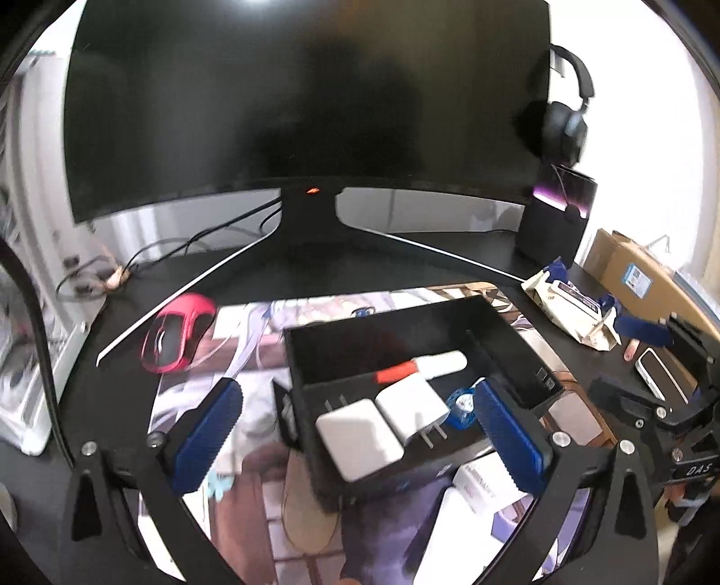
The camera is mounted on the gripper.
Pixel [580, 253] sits 19.5 in from the camera.
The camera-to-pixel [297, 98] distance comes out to 7.9 in.
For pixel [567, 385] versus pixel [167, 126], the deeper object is pixel [567, 385].
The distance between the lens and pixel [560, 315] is 11.9 in.
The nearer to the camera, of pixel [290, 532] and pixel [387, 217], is pixel [290, 532].
